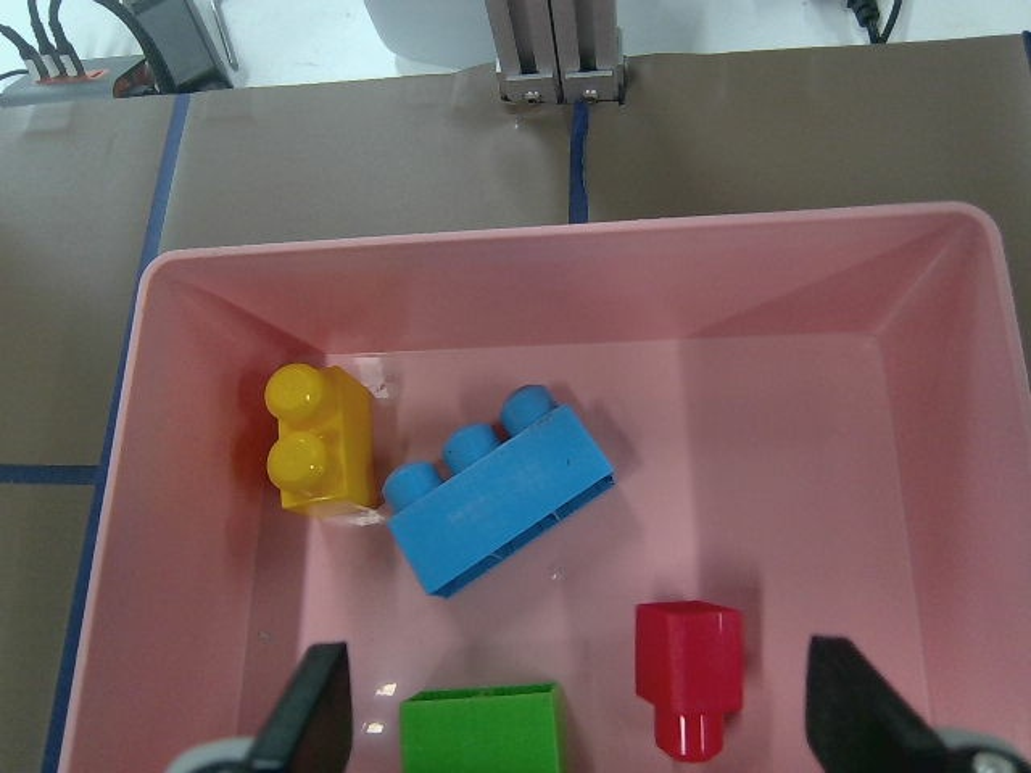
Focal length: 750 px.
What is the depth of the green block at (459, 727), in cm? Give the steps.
True size ≈ 6.6 cm
Edges: (401, 727), (563, 727)
Size in the image = 563 - 401 = 162 px
Distance = focal length × true size / size in the image = 750 × 6.6 / 162 = 30.6 cm
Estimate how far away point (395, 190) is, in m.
0.419
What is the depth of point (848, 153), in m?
0.383
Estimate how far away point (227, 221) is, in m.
0.431
